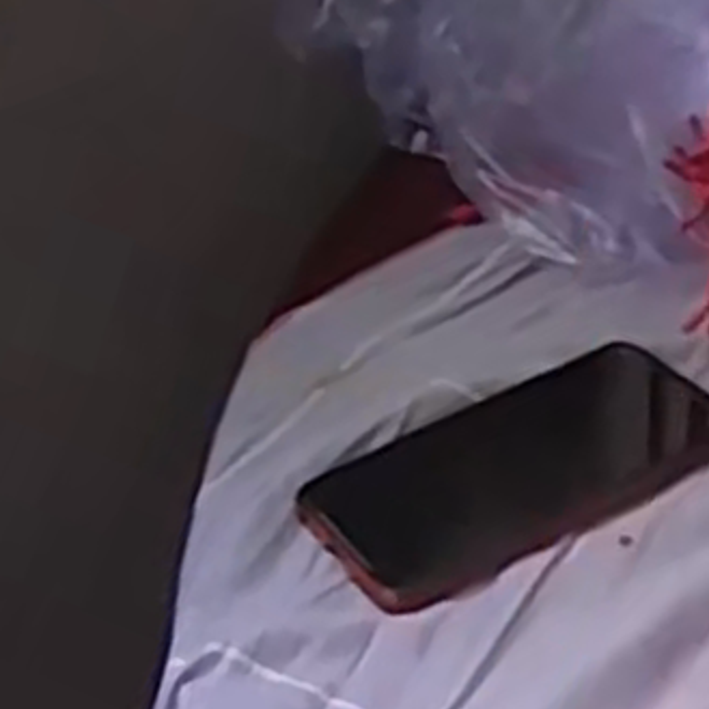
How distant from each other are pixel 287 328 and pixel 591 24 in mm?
232

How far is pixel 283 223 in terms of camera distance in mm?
927

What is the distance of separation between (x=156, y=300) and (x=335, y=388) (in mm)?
211

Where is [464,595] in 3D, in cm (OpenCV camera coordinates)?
(3.9, 8.5, 53.9)

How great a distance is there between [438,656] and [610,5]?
0.398m

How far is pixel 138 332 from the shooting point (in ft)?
2.701

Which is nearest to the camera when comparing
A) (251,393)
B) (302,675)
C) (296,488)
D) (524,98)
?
(302,675)

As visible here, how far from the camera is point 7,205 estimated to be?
0.948m

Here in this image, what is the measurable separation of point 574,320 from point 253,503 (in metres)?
0.186

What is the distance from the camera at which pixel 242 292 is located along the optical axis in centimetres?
89.3

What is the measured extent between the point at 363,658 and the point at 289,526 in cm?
7.0

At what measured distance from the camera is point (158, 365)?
834 mm

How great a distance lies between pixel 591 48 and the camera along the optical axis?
761 millimetres

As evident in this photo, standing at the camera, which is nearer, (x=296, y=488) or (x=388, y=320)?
(x=296, y=488)

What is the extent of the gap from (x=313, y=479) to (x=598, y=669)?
0.141 m

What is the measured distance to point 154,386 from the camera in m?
0.832

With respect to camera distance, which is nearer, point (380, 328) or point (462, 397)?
point (462, 397)

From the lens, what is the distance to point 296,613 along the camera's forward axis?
53.8 centimetres

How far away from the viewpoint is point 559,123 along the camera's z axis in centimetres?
73.6

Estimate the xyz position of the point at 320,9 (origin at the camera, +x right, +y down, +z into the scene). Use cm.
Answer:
(-1.9, -18.6, 80.4)

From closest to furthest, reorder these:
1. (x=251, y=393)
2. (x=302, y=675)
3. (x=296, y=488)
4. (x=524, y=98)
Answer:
(x=302, y=675)
(x=296, y=488)
(x=251, y=393)
(x=524, y=98)

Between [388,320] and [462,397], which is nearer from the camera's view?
[462,397]

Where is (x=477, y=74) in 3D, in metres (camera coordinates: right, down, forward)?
(0.060, -0.138, 0.734)
